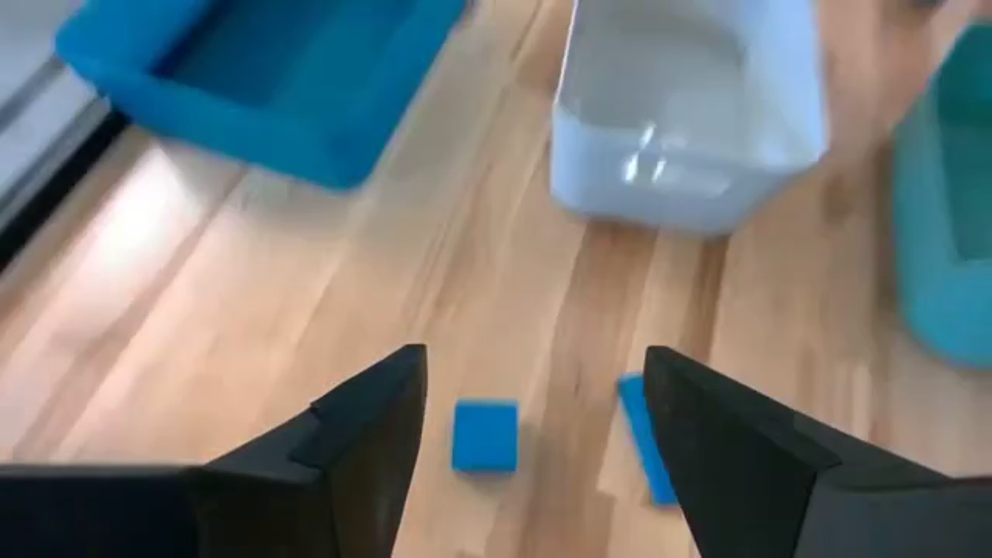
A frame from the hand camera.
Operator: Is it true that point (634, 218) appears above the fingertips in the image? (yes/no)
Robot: Yes
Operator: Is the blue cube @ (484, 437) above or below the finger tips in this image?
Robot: Below
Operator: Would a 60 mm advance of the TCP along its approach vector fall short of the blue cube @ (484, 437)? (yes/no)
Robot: Yes
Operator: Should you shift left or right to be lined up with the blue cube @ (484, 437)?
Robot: Left
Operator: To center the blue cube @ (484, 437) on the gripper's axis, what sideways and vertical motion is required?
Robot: 18 mm left and 96 mm down
